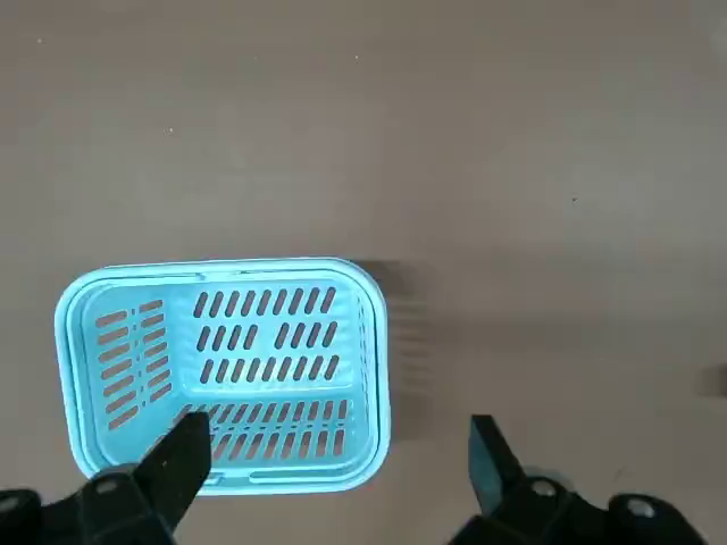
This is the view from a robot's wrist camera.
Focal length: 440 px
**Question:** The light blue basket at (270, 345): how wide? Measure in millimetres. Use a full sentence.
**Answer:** The span of the light blue basket at (270, 345) from edge to edge is 322 millimetres.

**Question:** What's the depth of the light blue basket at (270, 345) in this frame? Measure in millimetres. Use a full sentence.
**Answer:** The light blue basket at (270, 345) appears at a camera distance of 608 millimetres.

